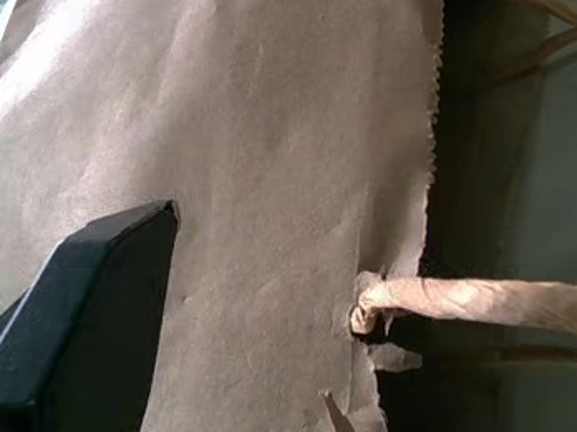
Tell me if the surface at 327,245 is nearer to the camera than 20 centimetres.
yep

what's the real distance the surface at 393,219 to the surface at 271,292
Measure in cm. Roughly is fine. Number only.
3

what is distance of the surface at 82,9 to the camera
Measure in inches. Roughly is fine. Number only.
8

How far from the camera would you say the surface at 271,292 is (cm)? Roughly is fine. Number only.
12

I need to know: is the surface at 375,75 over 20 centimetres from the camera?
nope

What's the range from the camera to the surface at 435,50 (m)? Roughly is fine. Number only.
0.13

